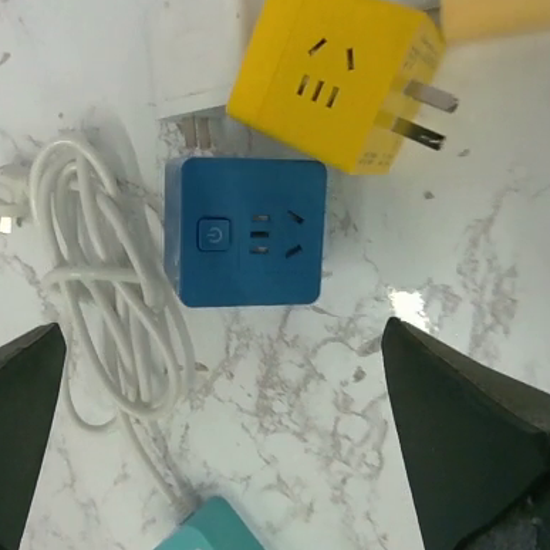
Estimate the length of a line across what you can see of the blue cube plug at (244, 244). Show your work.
Physical size ~ 5.8 cm
Endpoints: (243, 304), (246, 158)
Apparent size = sqrt((246 - 243)**2 + (304 - 158)**2) = 146 px
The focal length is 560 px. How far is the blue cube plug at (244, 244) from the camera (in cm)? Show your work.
Distance from the camera = focal length * physical size / apparent size = 560 * 5.8 / 146 = 22.2 cm
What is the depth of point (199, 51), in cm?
25.4
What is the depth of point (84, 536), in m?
0.39
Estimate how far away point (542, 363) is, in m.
0.23
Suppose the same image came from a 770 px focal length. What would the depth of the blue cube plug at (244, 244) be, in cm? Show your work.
Distance from the camera = focal length * physical size / apparent size = 770 * 5.8 / 146 = 30.6 cm
